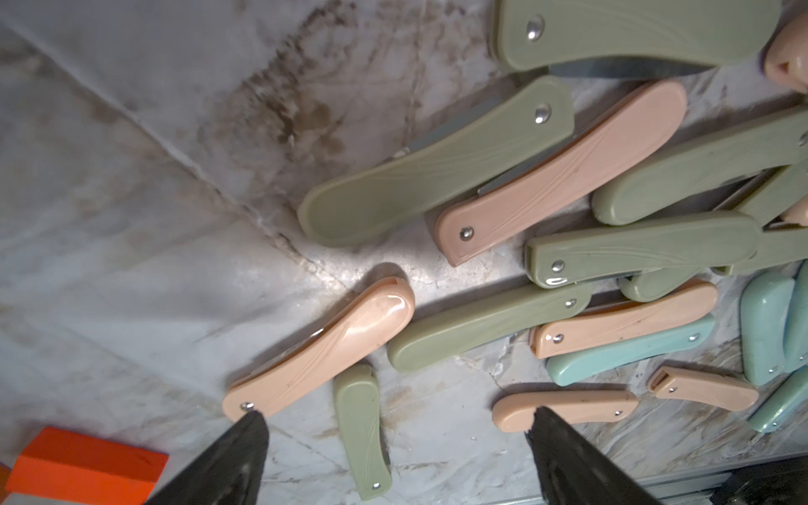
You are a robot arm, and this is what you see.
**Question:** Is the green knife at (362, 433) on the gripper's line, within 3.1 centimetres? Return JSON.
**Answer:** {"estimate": false}

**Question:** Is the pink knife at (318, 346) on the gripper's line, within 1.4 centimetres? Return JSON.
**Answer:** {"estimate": false}

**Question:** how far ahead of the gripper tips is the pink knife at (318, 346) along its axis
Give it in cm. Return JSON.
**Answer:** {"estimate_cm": 2.8}

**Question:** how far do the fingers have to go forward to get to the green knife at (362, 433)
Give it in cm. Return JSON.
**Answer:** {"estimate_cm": 3.1}

